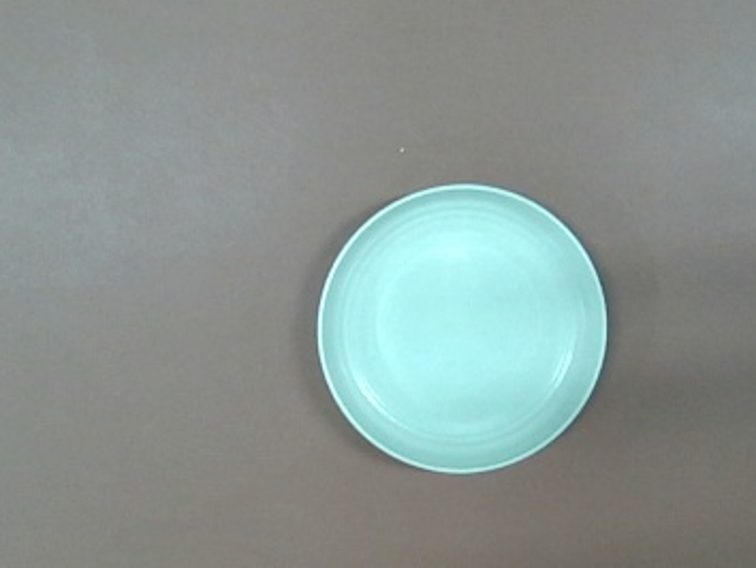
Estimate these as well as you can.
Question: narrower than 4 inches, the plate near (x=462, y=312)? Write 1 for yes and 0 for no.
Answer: 0

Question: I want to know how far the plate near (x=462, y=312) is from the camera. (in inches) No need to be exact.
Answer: 21 inches

